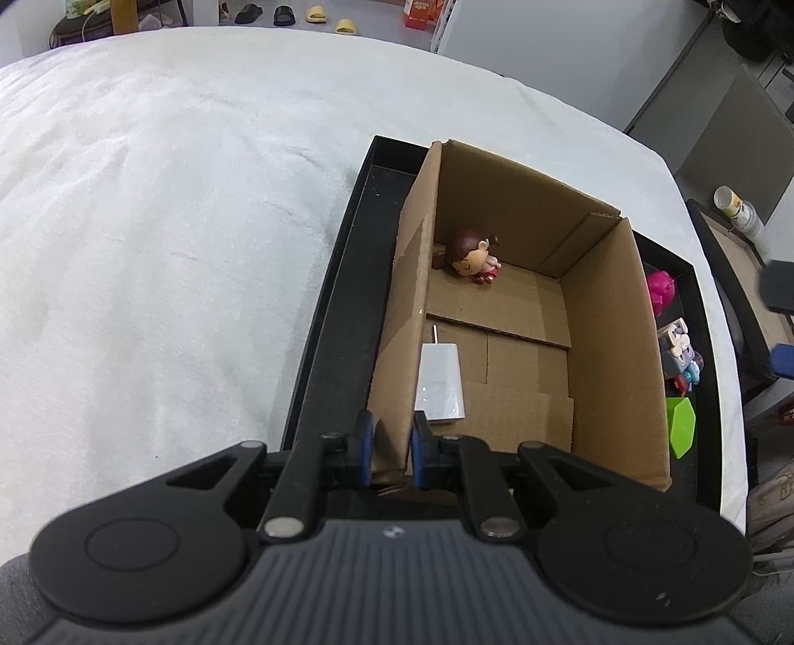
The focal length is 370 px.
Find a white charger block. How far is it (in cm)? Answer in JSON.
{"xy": [439, 390], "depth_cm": 20.3}
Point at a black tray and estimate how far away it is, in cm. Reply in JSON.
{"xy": [332, 386], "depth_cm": 22.2}
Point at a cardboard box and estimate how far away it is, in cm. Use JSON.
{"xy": [561, 363], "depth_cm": 25.6}
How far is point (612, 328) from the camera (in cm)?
21.1
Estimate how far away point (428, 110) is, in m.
0.385
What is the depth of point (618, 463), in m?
0.178
